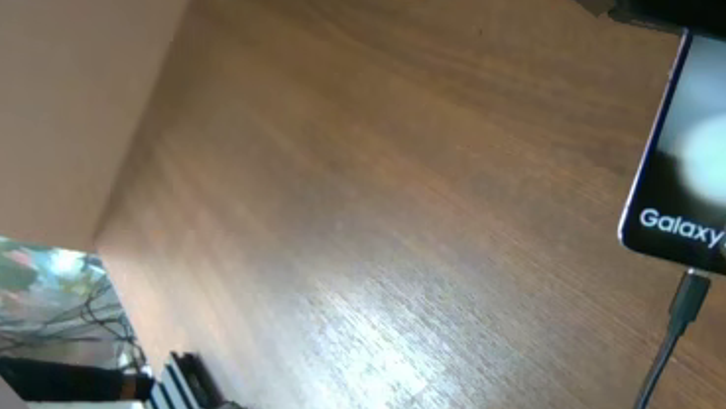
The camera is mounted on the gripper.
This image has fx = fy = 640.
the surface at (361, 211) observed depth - 471 mm
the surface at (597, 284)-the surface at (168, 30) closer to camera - The surface at (597, 284)
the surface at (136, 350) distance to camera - 2419 mm
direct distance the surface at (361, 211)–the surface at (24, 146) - 532 mm
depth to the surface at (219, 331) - 586 mm
